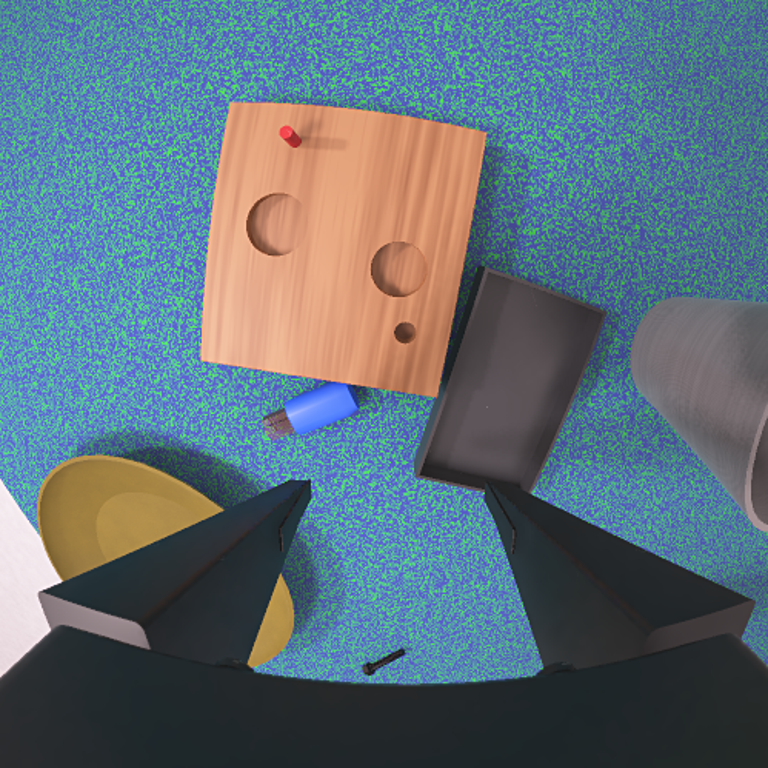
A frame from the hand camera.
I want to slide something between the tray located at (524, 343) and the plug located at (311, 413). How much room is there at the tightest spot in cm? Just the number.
3.5
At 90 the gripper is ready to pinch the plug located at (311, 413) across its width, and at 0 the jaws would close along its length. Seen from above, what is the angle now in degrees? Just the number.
23
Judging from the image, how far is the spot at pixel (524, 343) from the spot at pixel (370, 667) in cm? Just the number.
26.0
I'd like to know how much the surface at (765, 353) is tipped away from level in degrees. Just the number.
83
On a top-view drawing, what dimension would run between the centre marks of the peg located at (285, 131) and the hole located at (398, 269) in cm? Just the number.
6.8
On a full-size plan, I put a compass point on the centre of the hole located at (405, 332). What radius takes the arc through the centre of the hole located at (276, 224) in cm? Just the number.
6.9
